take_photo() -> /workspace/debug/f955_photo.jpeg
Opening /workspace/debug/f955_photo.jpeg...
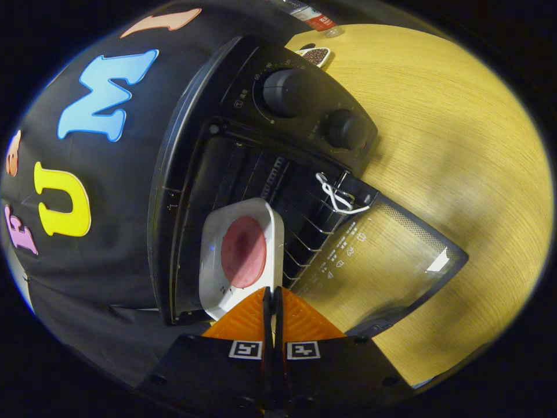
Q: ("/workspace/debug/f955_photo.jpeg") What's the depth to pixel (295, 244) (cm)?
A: roughly 20.8 centimetres
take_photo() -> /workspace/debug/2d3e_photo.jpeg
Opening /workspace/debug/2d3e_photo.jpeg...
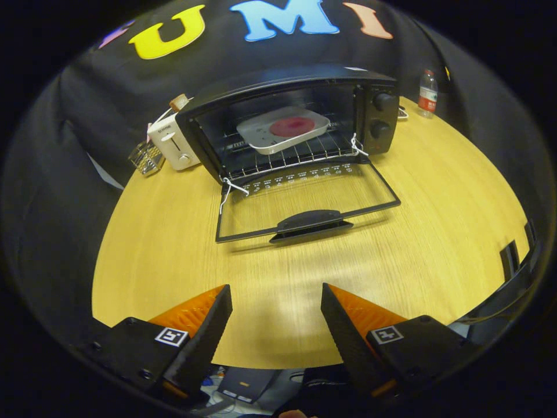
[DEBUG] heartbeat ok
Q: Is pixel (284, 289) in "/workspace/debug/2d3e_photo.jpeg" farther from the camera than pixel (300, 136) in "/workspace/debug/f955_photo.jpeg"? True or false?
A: true
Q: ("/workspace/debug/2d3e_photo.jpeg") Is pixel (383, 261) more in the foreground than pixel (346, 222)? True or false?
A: true
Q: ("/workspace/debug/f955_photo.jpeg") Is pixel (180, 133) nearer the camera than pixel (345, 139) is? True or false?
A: true
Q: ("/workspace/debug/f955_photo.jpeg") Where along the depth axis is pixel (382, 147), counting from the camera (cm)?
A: roughly 18.4 centimetres
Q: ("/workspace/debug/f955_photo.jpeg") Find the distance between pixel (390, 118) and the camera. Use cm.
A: roughly 17.4 centimetres
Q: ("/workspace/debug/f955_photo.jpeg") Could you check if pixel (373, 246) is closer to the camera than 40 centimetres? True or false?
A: true
